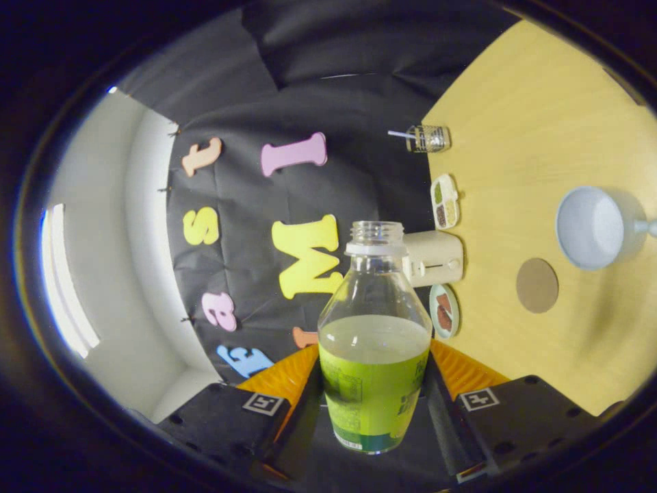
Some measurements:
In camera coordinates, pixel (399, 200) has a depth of 29.0 in.
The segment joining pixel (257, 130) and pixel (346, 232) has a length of 25.6 in.
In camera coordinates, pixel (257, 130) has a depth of 31.4 in.
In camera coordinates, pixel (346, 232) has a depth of 31.7 in.
